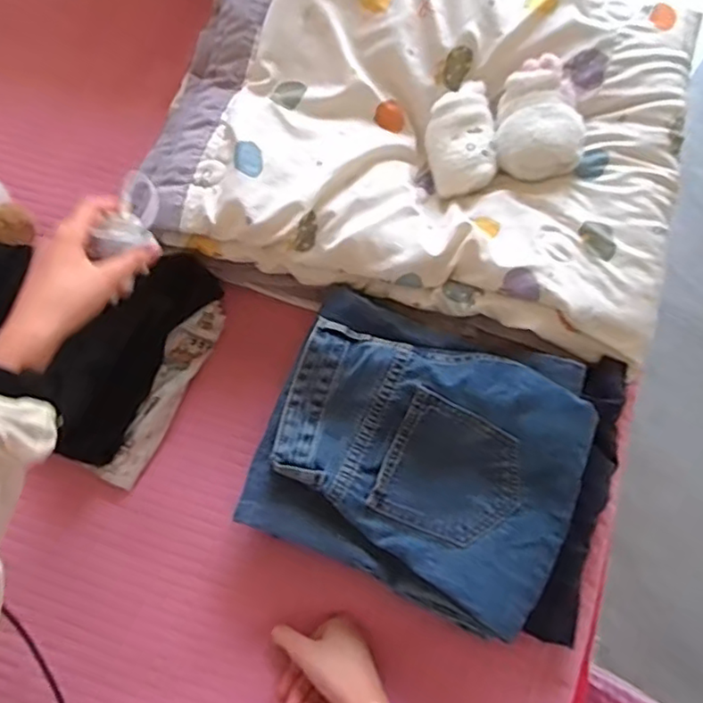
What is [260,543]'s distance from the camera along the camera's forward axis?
0.63 meters

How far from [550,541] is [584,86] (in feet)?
1.52

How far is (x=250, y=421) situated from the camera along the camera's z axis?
2.184 feet

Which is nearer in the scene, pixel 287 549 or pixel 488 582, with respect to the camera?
pixel 488 582

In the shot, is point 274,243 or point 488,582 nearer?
point 488,582

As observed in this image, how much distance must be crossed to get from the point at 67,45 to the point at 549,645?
0.91 metres

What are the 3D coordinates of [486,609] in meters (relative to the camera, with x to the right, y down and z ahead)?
(0.114, 0.218, 0.523)

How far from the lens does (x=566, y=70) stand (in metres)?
0.65

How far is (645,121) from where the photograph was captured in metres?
0.65

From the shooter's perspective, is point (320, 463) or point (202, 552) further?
point (202, 552)

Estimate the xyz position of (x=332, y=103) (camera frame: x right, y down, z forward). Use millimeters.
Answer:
(-20, -260, 648)

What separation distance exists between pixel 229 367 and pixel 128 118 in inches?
15.06

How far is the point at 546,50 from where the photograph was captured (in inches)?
25.91

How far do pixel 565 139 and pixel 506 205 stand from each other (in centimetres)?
8.5

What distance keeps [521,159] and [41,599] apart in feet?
2.09

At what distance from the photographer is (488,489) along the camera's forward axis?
578 millimetres

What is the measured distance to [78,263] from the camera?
0.47 metres

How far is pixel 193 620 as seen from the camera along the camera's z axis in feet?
2.00

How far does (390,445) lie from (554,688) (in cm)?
27.1

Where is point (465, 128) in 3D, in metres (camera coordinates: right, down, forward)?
(0.118, -0.231, 0.642)

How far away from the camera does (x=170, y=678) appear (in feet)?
1.95
